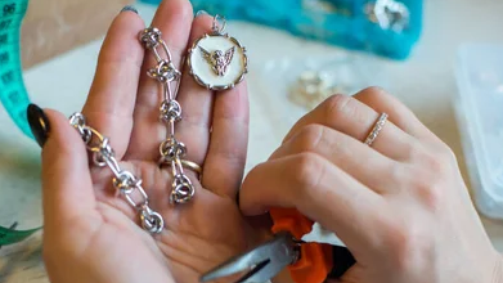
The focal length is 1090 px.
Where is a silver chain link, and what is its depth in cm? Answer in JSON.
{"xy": [169, 113], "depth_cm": 49.1}
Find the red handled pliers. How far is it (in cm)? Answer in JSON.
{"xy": [283, 256], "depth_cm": 43.1}
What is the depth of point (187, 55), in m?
0.50
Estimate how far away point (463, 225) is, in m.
0.45
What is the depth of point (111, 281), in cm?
41.2
